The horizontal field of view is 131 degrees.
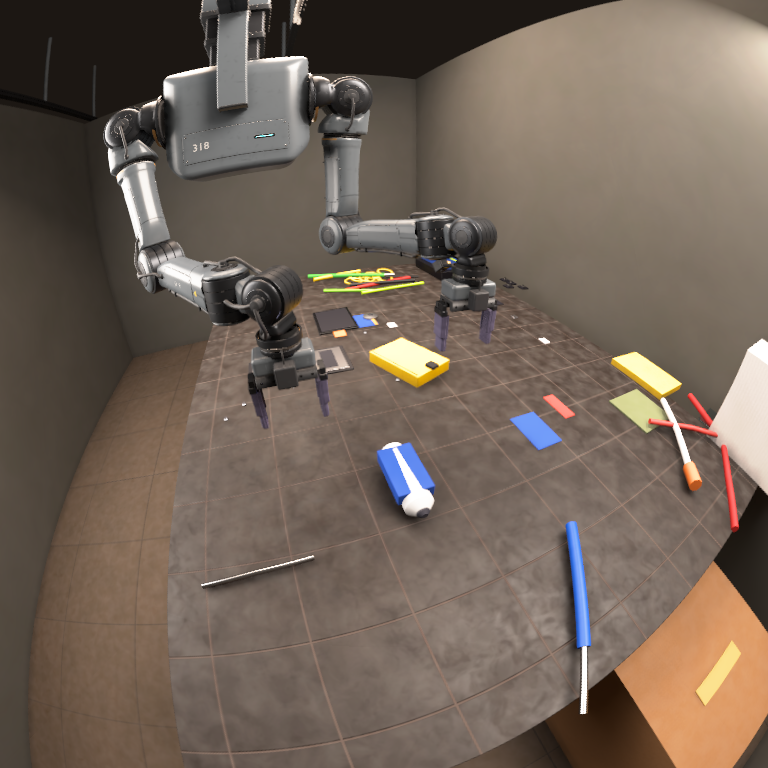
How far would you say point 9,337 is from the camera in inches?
39.15

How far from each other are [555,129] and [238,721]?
228.5 centimetres

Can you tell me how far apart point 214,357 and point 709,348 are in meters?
1.847

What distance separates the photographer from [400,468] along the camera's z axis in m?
0.606

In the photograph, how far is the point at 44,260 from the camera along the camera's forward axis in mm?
1298

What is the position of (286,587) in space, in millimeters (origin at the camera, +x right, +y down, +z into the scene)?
(-157, 327, 455)

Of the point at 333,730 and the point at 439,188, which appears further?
the point at 439,188

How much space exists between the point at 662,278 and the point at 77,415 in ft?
11.186

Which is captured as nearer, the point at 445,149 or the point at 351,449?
the point at 351,449

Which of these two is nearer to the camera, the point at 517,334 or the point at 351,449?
the point at 351,449

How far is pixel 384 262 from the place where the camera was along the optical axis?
10.445 ft

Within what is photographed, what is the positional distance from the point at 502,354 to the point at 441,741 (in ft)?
3.419

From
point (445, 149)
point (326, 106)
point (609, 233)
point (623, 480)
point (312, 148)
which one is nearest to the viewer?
point (326, 106)

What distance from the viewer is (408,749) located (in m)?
0.243

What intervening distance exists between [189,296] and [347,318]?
0.841 meters

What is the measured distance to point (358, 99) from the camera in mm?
530

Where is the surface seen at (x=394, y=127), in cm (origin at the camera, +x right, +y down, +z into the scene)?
(9.6, -235.3, 245.0)

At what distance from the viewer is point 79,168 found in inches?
60.17

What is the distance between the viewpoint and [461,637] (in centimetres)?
38.4

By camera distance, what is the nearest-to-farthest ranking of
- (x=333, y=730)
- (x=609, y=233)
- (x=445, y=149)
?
(x=333, y=730) < (x=609, y=233) < (x=445, y=149)

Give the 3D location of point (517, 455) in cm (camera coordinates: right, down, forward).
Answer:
(29.6, 15.9, 69.2)

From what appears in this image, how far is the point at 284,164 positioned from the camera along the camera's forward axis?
0.591 m

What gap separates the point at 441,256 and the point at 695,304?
112.1 cm
